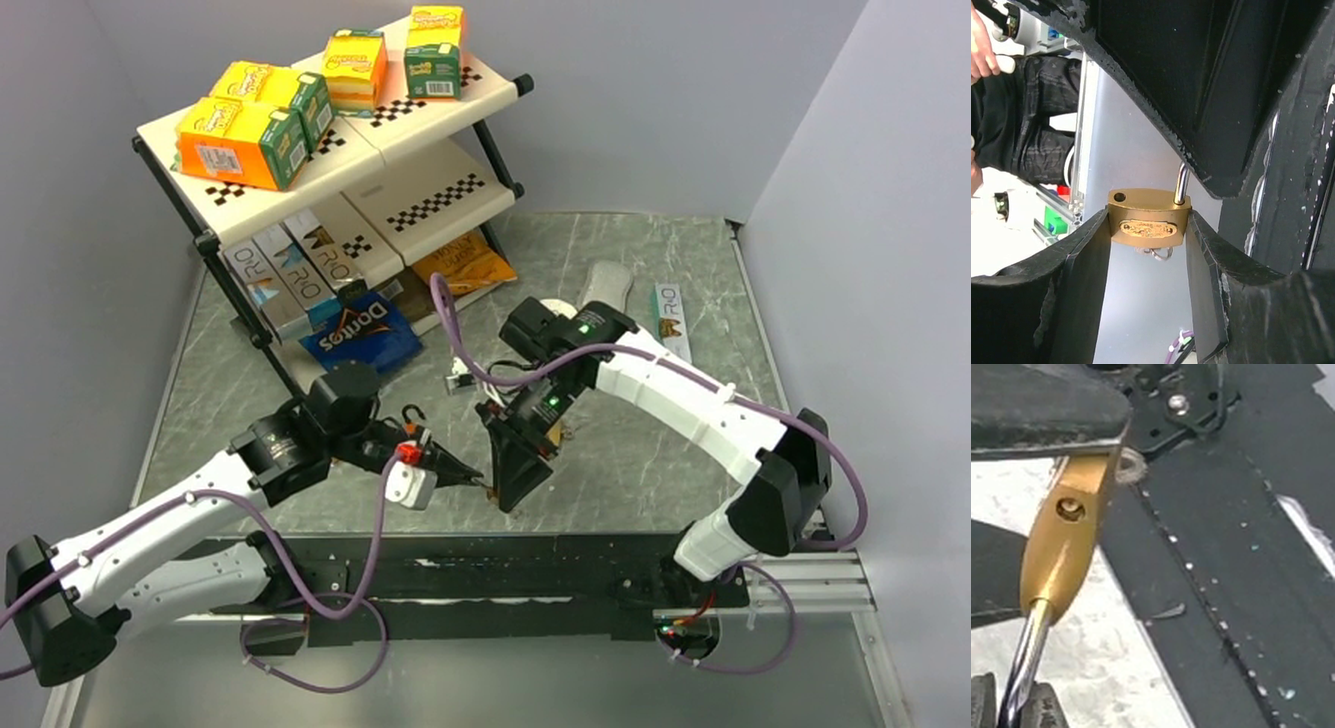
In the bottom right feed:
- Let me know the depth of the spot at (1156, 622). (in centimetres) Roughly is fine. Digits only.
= 40
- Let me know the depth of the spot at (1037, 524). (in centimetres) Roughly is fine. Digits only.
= 13
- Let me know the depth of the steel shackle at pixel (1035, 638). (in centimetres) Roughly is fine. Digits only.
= 13
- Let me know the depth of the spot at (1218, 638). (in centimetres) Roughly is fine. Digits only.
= 39
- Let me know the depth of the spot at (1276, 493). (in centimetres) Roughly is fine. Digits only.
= 41
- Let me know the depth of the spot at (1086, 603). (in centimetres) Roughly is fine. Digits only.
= 42
